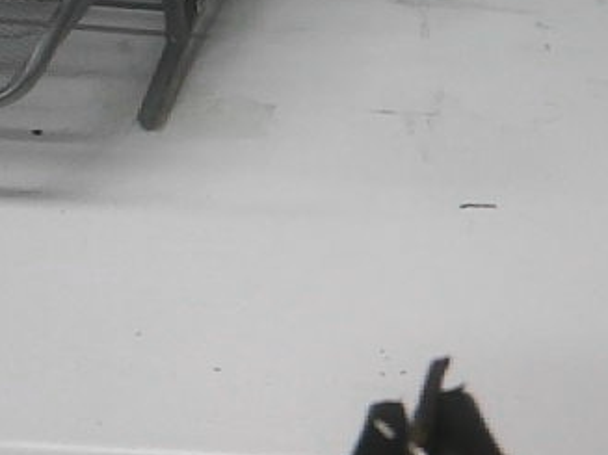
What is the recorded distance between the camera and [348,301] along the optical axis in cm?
33.8

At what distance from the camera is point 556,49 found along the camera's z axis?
18.95 inches

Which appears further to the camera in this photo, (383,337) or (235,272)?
(235,272)

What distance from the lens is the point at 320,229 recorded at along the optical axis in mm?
371

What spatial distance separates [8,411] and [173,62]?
20.7cm

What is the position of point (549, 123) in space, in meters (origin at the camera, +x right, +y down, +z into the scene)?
(0.116, -0.050, 0.425)

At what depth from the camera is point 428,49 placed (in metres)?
0.486

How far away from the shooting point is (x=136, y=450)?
0.959 ft

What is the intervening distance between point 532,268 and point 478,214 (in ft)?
0.124

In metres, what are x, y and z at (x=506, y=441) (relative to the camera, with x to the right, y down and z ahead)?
(0.064, 0.068, 0.286)

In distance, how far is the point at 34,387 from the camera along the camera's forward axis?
0.314 meters

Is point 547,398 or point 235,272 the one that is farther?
point 235,272

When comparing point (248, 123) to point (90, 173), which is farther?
point (248, 123)

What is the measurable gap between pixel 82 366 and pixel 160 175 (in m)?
0.110

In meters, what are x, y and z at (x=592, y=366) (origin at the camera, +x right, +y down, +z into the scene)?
(0.099, 0.048, 0.307)

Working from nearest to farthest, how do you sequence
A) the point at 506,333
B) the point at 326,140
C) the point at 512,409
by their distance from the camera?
the point at 512,409
the point at 506,333
the point at 326,140

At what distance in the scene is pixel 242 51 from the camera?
48.9cm

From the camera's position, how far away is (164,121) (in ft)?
1.434

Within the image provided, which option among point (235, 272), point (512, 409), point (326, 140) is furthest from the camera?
point (326, 140)

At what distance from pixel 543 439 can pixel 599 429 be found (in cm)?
1.9

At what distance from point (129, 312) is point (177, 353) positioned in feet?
0.093

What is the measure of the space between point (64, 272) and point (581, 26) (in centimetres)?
31.2

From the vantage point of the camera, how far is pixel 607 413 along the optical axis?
0.291 meters
